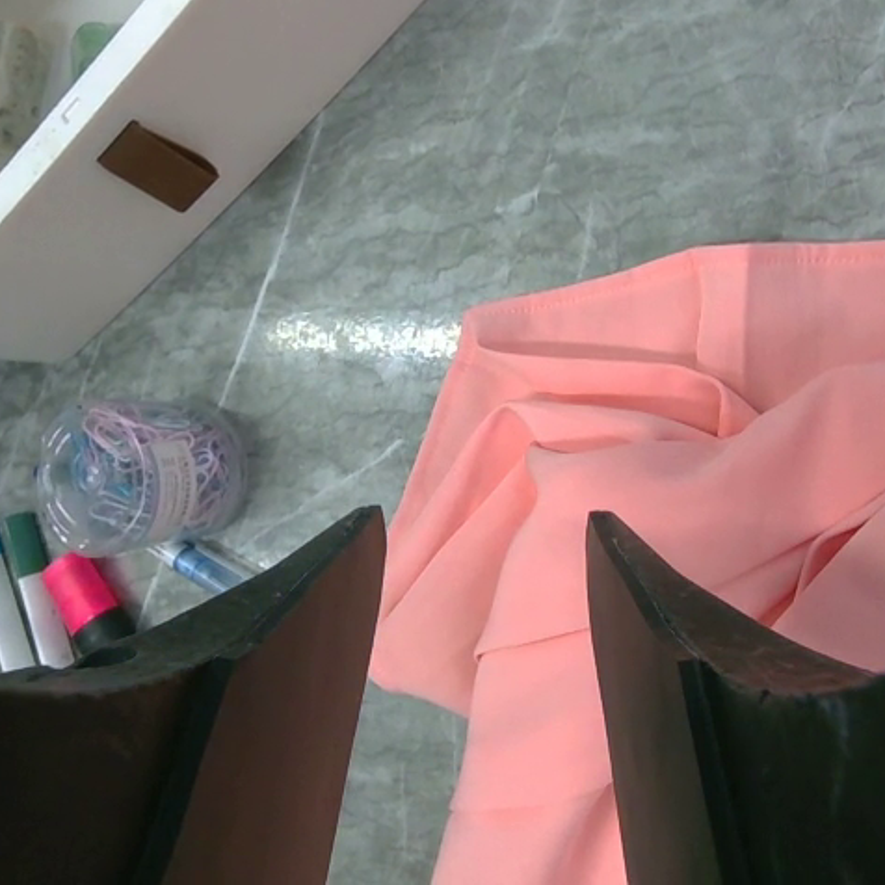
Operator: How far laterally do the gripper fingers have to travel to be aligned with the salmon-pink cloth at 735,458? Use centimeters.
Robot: 6.7 cm to the right to line up with the salmon-pink cloth at 735,458.
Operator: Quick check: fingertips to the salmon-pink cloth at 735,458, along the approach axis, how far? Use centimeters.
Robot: About 4.1 cm.
